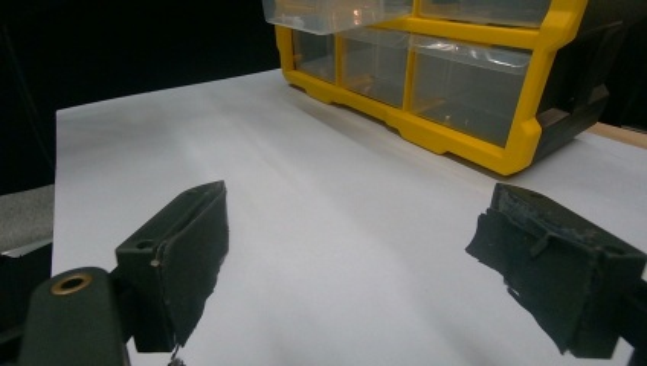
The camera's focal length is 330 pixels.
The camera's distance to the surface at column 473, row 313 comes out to 182 millimetres.
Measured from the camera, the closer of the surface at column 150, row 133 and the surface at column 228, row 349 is the surface at column 228, row 349.
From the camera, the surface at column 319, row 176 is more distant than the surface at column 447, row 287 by 111 millimetres.
